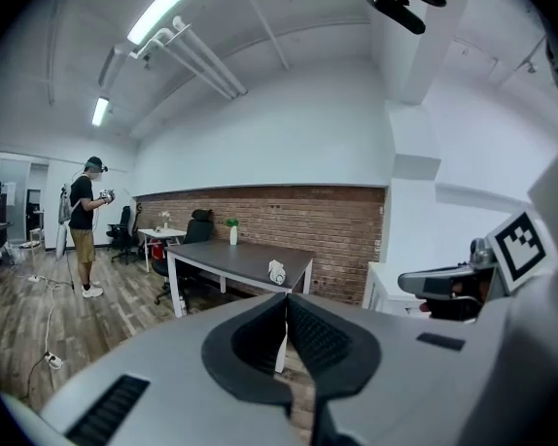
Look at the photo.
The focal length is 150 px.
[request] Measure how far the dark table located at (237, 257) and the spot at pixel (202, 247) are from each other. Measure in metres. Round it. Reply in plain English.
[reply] distance from the dark table located at (237, 257) to the spot at pixel (202, 247) is roughly 0.5 m
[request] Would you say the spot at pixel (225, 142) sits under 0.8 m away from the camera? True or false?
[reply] false
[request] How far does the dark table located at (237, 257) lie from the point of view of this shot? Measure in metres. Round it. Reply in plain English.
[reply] As far as I can tell, the dark table located at (237, 257) is 1.1 m from the camera.
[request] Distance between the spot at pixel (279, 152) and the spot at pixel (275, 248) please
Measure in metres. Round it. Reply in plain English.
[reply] Straight-line distance, the spot at pixel (279, 152) to the spot at pixel (275, 248): 1.0 m.
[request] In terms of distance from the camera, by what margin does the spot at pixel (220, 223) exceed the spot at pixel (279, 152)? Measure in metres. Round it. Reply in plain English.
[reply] How much farther the spot at pixel (220, 223) is than the spot at pixel (279, 152) from the camera: 0.5 m.
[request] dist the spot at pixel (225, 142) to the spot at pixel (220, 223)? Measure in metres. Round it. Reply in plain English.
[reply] The spot at pixel (220, 223) lies at a distance from the spot at pixel (225, 142) of about 1.1 m.
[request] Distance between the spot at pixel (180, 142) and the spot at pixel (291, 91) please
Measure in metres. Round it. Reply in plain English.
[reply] Straight-line distance, the spot at pixel (180, 142) to the spot at pixel (291, 91): 2.1 m.
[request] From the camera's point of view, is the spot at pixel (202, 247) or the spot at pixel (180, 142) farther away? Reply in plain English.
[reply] Between the spot at pixel (180, 142) and the spot at pixel (202, 247), the more distant from the lens is the spot at pixel (180, 142).
